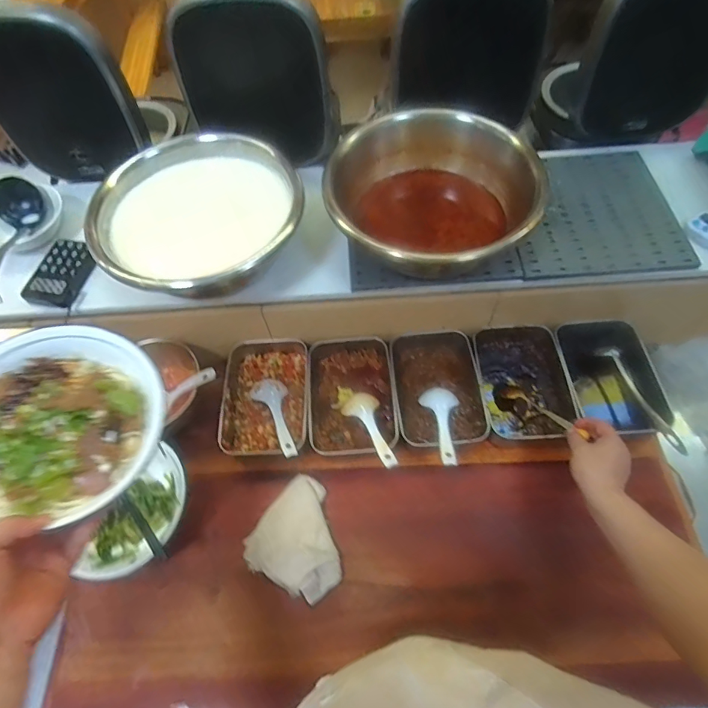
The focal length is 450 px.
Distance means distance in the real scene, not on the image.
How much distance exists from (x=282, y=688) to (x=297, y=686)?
0.021 m

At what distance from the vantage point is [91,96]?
0.789 meters

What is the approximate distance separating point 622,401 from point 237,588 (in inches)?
29.85

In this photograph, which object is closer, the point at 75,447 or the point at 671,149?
the point at 75,447

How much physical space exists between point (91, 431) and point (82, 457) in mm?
28

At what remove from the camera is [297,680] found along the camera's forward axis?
2.111 ft

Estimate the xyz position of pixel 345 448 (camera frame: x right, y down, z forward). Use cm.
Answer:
(-1.4, 16.3, 77.4)

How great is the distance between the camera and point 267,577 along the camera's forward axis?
701 millimetres

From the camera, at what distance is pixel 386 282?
0.749m

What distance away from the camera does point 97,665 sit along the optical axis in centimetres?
66.1

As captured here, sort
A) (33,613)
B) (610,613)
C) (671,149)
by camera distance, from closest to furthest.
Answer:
(33,613)
(610,613)
(671,149)

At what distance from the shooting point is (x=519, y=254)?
75.1 centimetres

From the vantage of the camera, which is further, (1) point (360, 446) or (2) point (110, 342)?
(1) point (360, 446)

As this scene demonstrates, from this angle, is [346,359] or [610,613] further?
[346,359]

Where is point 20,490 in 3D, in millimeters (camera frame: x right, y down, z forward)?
(-329, 134, 442)

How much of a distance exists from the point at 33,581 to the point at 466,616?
22.33 inches

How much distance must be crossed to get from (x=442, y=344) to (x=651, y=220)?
40.6cm

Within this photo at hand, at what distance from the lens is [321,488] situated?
2.489 ft

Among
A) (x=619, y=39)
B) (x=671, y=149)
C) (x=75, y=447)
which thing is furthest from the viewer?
(x=671, y=149)

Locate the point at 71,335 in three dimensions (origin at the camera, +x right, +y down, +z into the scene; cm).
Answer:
(-32.2, -2.1, 51.0)

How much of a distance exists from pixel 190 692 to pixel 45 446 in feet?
1.461

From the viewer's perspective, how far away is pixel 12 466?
44.7 centimetres

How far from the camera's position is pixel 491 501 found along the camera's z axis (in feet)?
2.410
